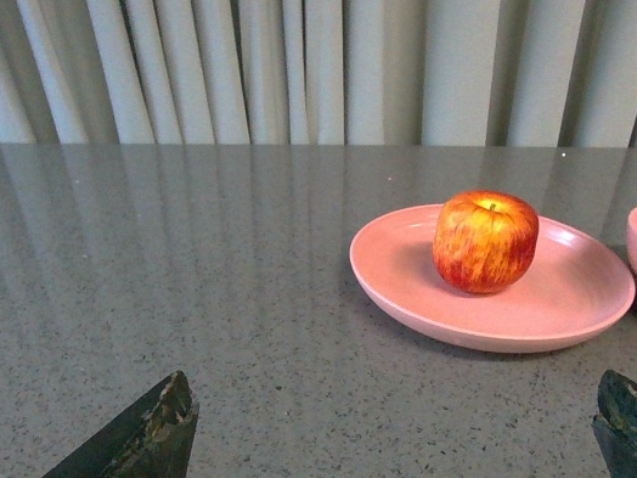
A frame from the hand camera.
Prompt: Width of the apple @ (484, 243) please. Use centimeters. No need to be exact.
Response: 7

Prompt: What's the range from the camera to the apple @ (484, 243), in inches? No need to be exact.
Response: 12

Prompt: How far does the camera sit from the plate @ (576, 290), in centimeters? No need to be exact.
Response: 35

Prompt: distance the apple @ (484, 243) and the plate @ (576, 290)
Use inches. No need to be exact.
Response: 4

